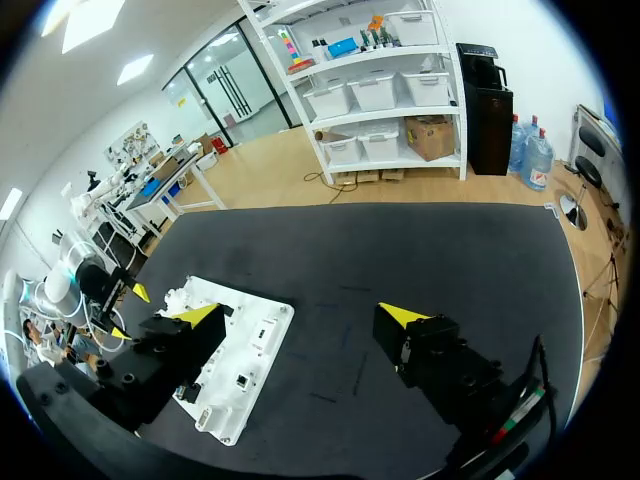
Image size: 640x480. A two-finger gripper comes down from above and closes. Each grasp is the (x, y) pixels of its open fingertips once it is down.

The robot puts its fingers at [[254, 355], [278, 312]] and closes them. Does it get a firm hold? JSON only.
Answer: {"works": true}

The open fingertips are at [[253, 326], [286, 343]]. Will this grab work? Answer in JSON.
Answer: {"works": true}

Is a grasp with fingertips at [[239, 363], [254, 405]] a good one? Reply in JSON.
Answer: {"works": true}

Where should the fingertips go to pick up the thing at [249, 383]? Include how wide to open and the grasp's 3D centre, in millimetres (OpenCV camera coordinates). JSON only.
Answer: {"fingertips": [[244, 361], [251, 406]], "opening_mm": 72, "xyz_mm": [-85, 207, 232]}

